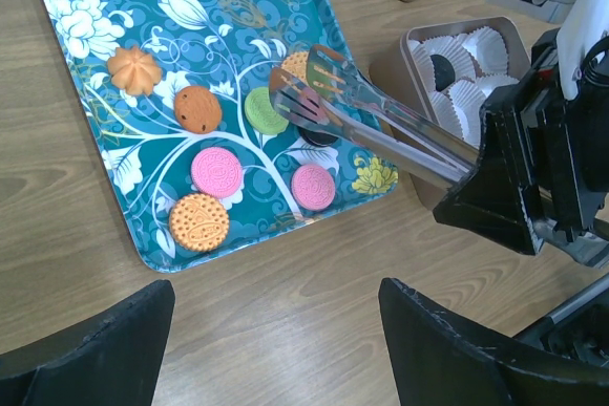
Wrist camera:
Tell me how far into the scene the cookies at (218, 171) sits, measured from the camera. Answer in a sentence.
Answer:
From the lens, the cookies at (218, 171) is about 13.7 inches away.
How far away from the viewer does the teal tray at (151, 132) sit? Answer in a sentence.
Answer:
The teal tray at (151, 132) sits 13.4 inches from the camera.
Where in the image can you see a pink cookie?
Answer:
(313, 186)
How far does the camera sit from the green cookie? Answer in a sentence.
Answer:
From the viewpoint of this photo, the green cookie is 14.9 inches away.
